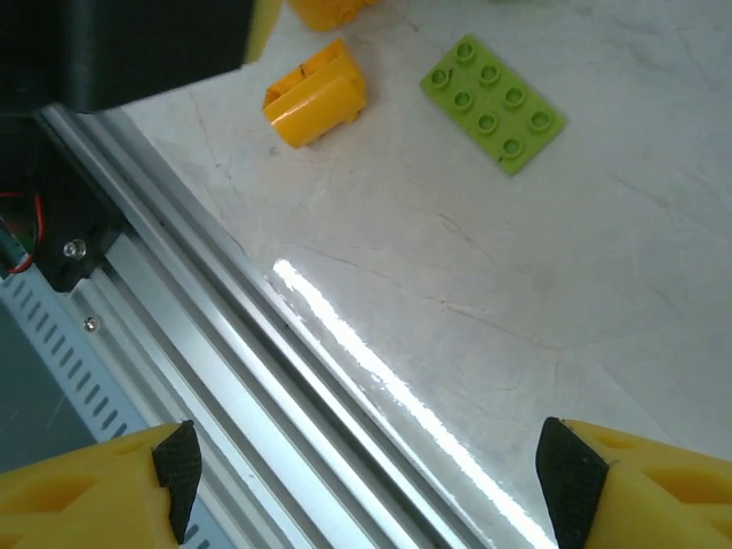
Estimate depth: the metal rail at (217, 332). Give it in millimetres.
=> roughly 264 millimetres
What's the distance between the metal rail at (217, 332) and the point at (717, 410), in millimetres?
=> roughly 245 millimetres
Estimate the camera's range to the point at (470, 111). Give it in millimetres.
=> roughly 207 millimetres
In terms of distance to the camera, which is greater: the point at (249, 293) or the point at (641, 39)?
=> the point at (249, 293)
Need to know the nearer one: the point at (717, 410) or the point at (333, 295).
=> the point at (717, 410)
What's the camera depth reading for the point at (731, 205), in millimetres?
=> roughly 182 millimetres
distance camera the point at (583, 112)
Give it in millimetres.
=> roughly 200 millimetres
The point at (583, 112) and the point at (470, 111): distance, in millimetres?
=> roughly 50 millimetres
